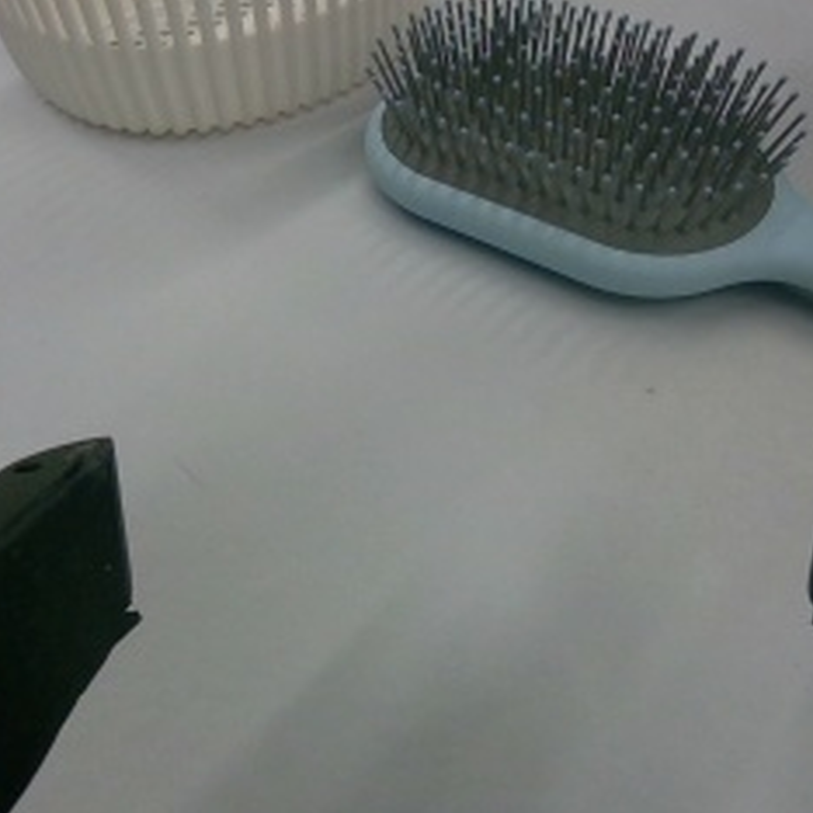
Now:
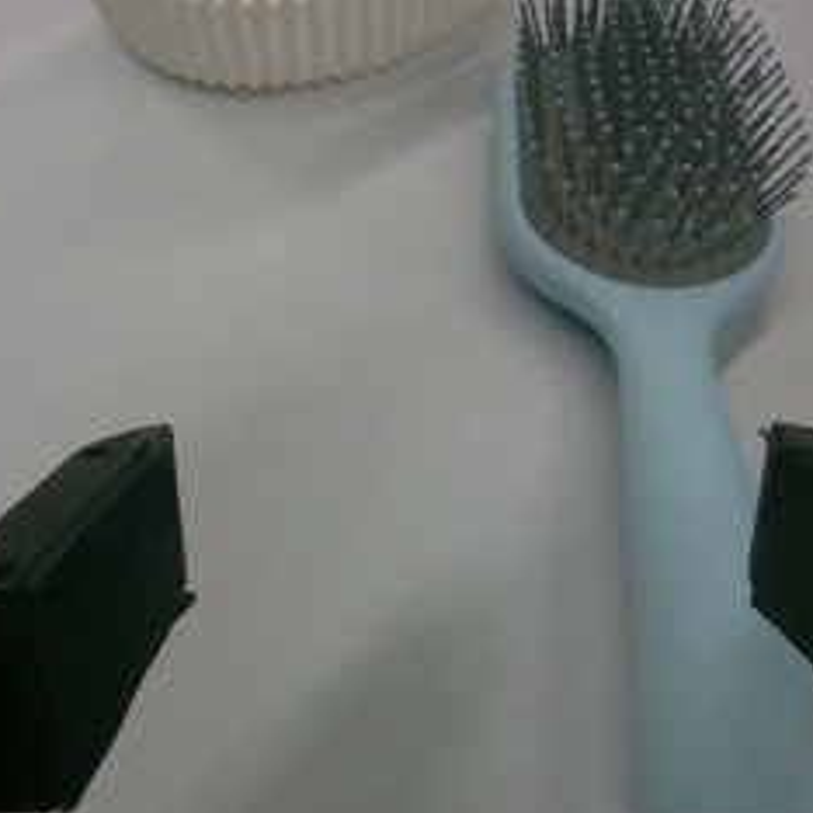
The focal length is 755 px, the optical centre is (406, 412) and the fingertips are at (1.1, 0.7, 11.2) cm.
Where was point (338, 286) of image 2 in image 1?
[280, 321]
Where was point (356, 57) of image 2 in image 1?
[282, 94]
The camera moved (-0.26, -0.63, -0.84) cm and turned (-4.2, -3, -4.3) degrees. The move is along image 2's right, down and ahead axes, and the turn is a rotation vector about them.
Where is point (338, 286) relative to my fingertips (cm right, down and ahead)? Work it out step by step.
Match in image 1: (280, 321)
Lens distortion: small
Corrected for the turn = (280, 321) rotated by (4.2, 3, 4.3) degrees = (328, 257)
Disparity in y = 257 − 286 = -29 px
Pixels from centre = 257 − 412 = -155 px
Depth = (focal length × move down − pixels from centre × move ahead) / disparity = (755 × (-0.63) − (-155) × (-0.84)) / (-29) = (-475.65 − 130.2) / (-29) = -605.85 / (-29) = 20.9 cm
Right of the camera = (x − centre x) × depth / focal length = (338 − 406) × 20.9 / 755 = -1.9 cm
Down from the camera = (y − centre y) × depth / focal length = (286 − 412) × 20.9 / 755 = -3.5 cm
Offset = (right, down, depth) − fingertips = (-1.9, -3.5, 20.9) − (1.1, 0.7, 11.2) = (-3.0, -4.2, 9.7) cm
Between the fingers? no
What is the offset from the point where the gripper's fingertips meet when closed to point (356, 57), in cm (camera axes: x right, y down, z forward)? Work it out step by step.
Match in image 1: (282, 94)
Lens distortion: small
Corrected for the turn = (282, 94) rotated by (4.2, 3, 4.3) degrees = (346, 22)
Disparity in y = 22 − 57 = -35 px
Pixels from centre = 22 − 412 = -390 px
Depth = (focal length × move down − pixels from centre × move ahead) / disparity = (755 × (-0.63) − (-390) × (-0.84)) / (-35) = (-475.65 − 327.6) / (-35) = -803.25 / (-35) = 22.9 cm
Right of the camera = (x − centre x) × depth / focal length = (356 − 406) × 22.9 / 755 = -1.5 cm
Down from the camera = (y − centre y) × depth / focal length = (57 − 412) × 22.9 / 755 = -10.8 cm
Offset = (right, down, depth) − fingertips = (-1.5, -10.8, 22.9) − (1.1, 0.7, 11.2) = (-2.6, -11.5, 11.7) cm
Between the fingers? no
